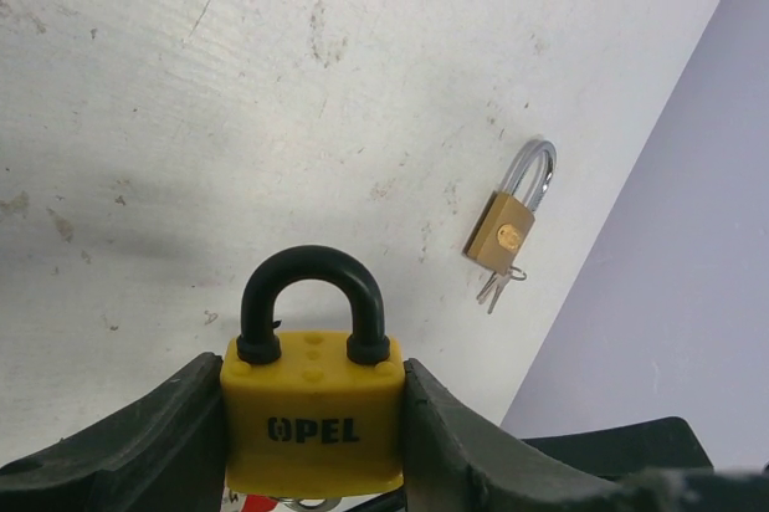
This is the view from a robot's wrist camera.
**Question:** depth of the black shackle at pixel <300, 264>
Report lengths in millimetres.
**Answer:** 119 mm.

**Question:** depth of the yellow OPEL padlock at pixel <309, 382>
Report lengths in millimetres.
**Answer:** 121 mm.

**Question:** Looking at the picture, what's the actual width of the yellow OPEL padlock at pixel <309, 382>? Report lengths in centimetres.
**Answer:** 4.2 cm.

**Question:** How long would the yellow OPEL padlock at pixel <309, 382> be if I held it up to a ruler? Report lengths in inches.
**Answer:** 2.4 in.

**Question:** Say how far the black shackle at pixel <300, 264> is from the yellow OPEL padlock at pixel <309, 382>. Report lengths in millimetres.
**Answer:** 26 mm.

